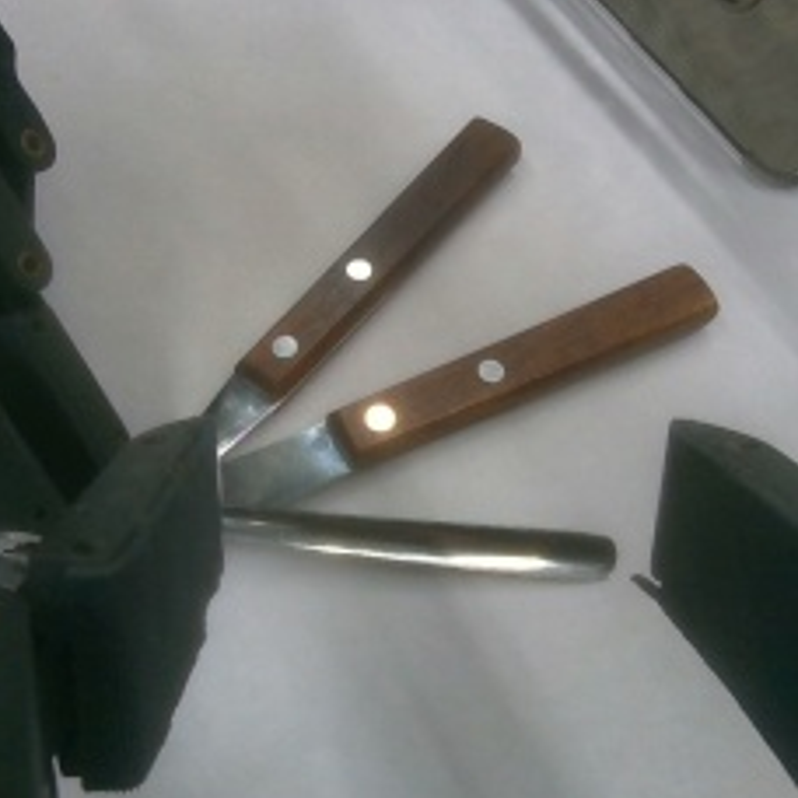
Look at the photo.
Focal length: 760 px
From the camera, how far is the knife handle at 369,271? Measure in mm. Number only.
179

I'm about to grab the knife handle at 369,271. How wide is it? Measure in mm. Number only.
14

